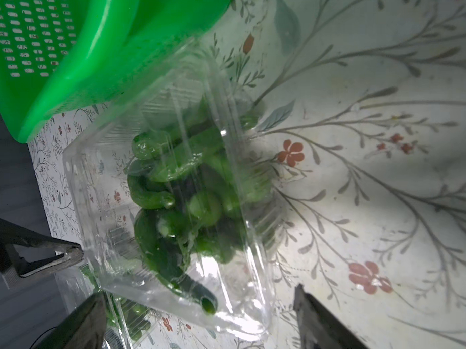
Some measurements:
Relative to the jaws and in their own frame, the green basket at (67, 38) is 151mm left, 105mm up and 220mm forward.
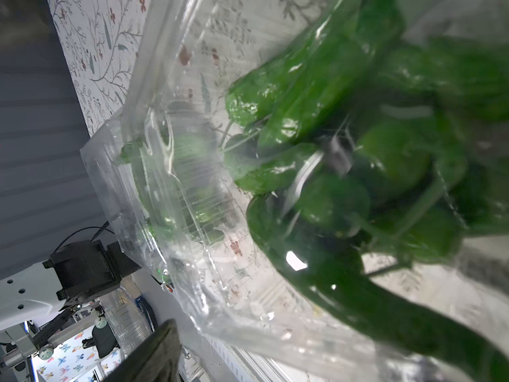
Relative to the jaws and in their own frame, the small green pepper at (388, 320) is 34mm right, 25mm up and 14mm back.
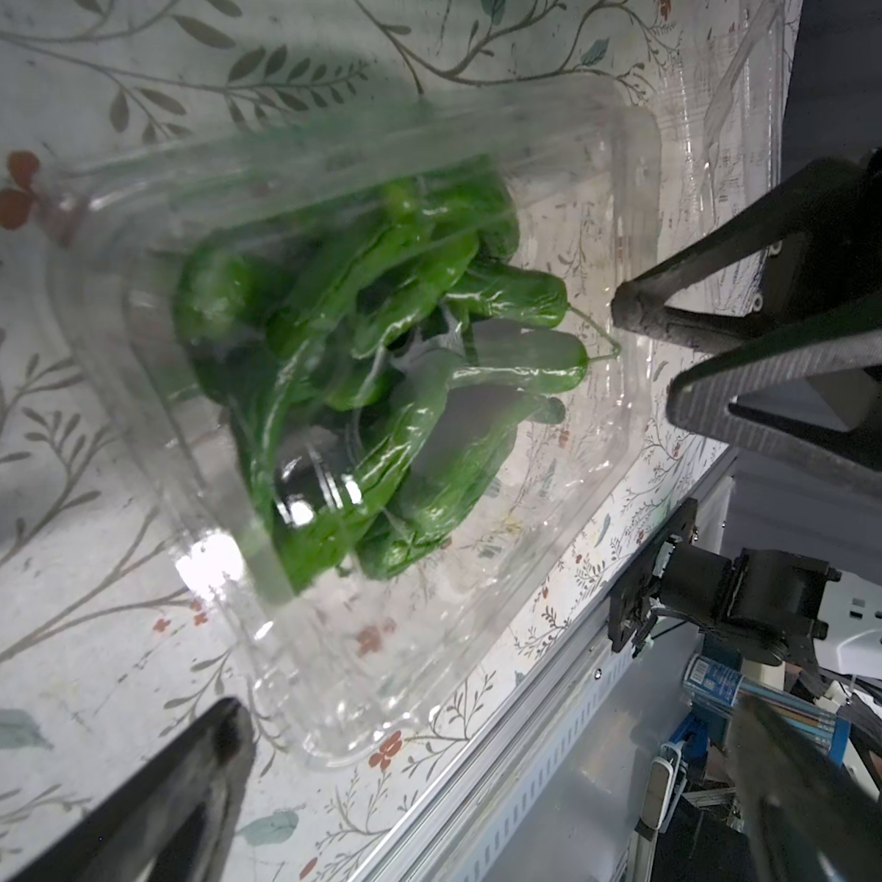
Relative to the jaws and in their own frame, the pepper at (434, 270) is 14mm left, 65mm up and 80mm forward.
